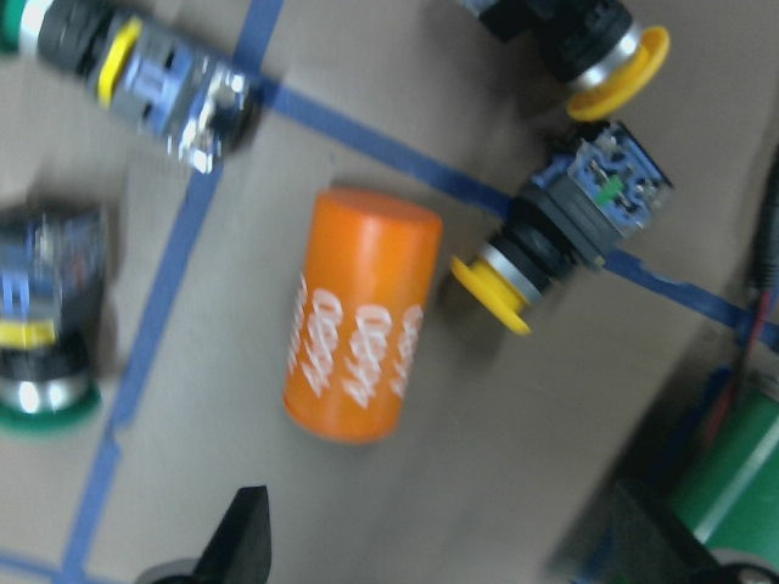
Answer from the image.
Before grasping the orange cylinder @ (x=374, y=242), should you move the gripper right?
(A) No
(B) Yes
(A) No

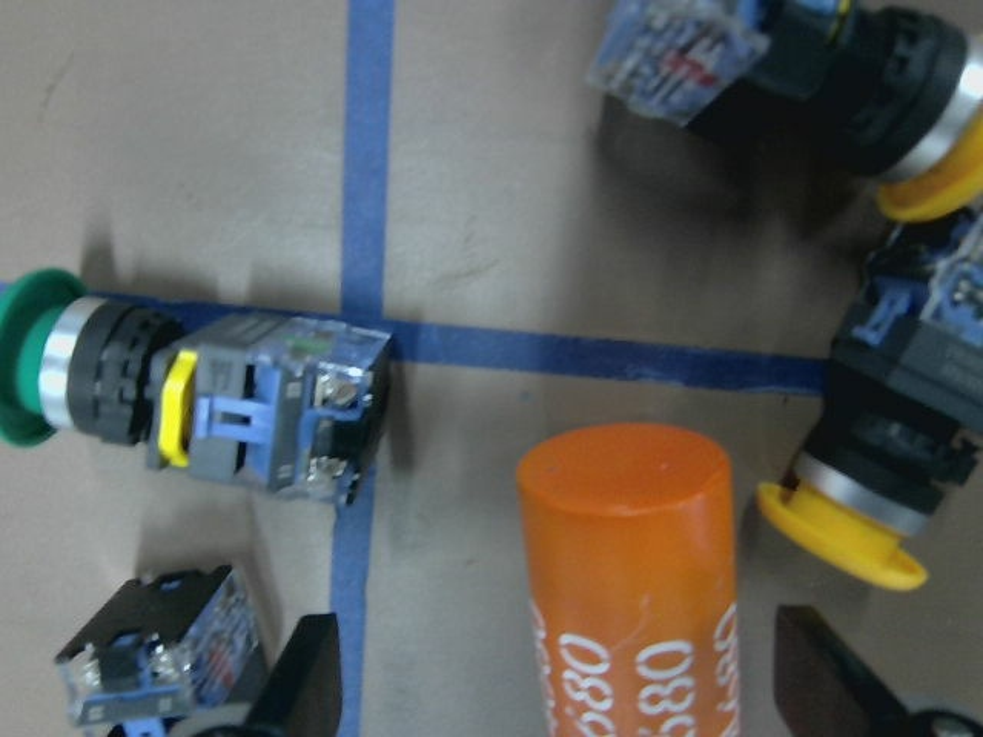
Before grasping the orange cylinder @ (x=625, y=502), should you move the gripper right?
(A) No
(B) Yes
(B) Yes

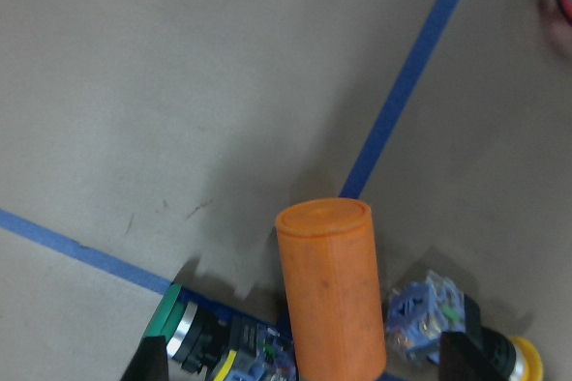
Before grasping the orange cylinder @ (x=325, y=235), should you move the gripper right?
(A) Yes
(B) No
(A) Yes

